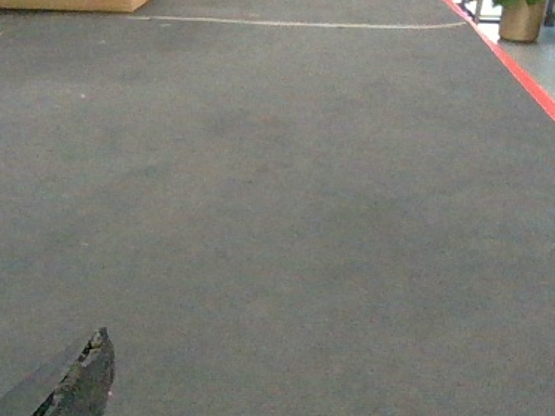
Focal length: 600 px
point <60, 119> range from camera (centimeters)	78.7
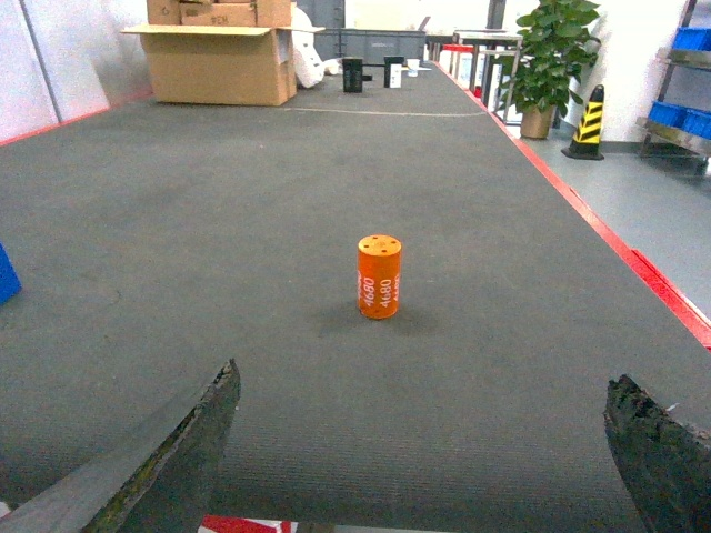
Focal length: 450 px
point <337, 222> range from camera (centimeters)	72.3
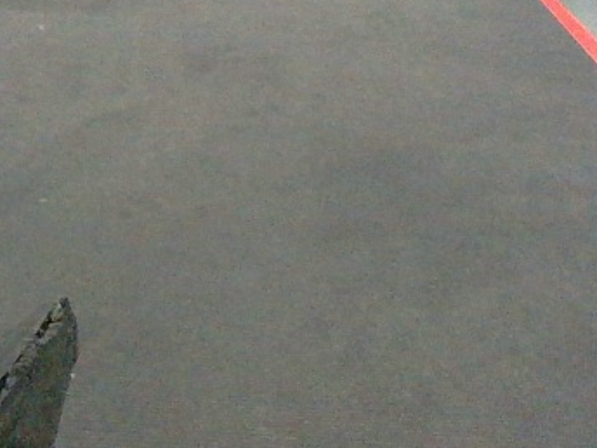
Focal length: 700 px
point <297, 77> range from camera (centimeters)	73.7
